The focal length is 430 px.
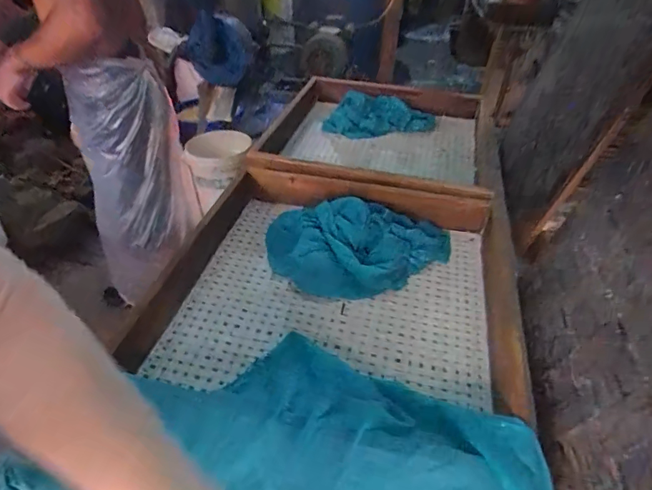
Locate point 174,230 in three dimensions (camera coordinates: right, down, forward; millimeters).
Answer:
(-465, -43, 1318)

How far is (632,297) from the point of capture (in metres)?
0.466

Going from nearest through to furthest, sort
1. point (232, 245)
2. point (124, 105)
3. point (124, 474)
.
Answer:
1. point (124, 474)
2. point (232, 245)
3. point (124, 105)

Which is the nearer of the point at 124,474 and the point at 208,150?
the point at 124,474

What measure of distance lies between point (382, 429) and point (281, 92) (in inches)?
72.53

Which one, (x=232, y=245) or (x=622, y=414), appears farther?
(x=232, y=245)

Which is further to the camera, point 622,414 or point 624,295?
point 624,295

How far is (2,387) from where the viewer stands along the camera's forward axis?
0.972 feet

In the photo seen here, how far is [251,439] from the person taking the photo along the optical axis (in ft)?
1.504

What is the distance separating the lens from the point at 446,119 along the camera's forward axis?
3.859 feet

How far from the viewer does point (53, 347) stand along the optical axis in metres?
0.313

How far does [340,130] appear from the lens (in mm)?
1151

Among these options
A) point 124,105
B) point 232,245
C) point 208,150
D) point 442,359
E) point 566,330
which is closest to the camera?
point 566,330

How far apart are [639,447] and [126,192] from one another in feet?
3.859

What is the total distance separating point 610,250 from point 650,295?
0.096 m

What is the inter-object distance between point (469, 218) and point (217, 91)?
5.204ft

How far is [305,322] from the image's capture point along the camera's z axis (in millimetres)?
664

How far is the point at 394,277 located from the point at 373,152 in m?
0.457

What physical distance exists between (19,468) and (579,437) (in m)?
0.585

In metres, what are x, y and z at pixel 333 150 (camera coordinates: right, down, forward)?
(0.019, -0.242, 1.107)

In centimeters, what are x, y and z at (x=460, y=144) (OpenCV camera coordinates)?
(34.2, -25.5, 109.1)

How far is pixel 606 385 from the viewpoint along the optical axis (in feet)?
1.515

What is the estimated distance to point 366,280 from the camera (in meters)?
0.708
